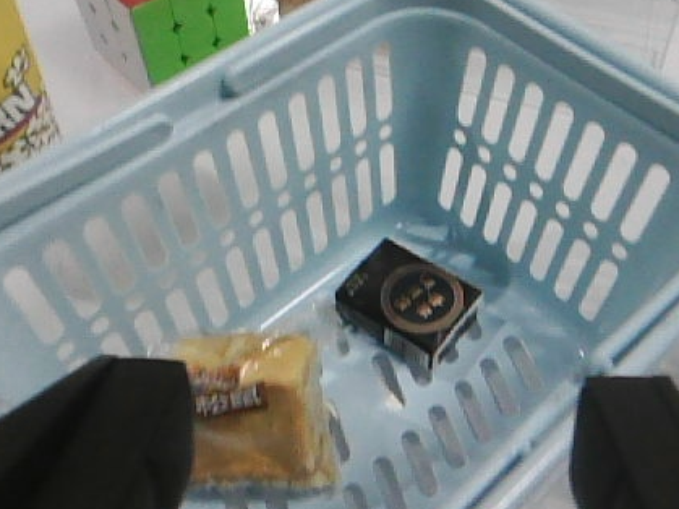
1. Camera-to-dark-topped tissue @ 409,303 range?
46.1 centimeters
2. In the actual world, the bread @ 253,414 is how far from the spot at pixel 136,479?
27.3 centimeters
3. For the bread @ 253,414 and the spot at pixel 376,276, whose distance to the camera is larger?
The spot at pixel 376,276
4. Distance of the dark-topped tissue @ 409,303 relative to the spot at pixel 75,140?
21.0 centimeters
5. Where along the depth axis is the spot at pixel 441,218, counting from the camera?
51.4 centimeters
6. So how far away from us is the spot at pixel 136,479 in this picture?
9.1 centimeters
